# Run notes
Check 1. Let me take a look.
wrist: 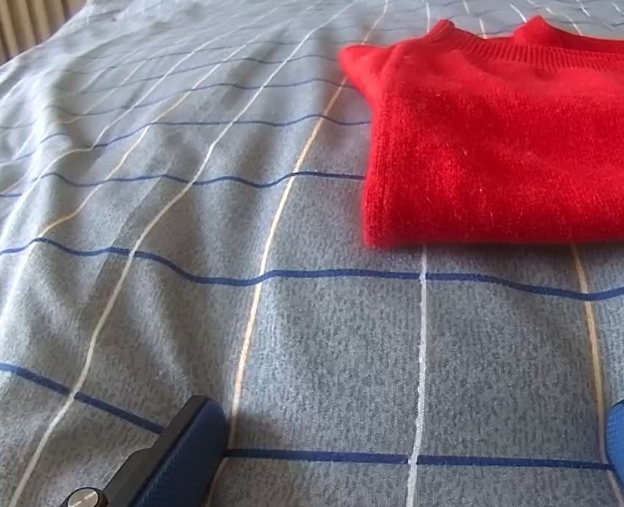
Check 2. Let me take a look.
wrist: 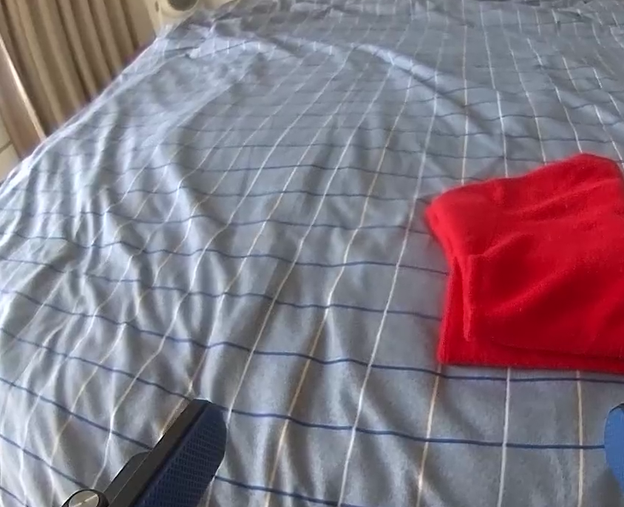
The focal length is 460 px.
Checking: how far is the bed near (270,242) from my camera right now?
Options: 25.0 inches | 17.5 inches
17.5 inches
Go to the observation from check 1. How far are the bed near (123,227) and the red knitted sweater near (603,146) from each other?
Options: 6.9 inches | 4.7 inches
6.9 inches
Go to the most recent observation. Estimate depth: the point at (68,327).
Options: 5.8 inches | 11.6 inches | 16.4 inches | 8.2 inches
16.4 inches
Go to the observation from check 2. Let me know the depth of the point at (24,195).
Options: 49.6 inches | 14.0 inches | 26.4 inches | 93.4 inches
26.4 inches
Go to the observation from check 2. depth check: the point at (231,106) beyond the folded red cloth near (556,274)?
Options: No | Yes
Yes
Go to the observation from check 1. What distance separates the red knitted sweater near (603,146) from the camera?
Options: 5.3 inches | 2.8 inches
5.3 inches
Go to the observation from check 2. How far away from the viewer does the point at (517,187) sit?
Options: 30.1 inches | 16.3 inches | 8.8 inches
16.3 inches
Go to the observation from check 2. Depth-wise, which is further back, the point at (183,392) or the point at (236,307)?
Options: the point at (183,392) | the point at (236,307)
the point at (236,307)
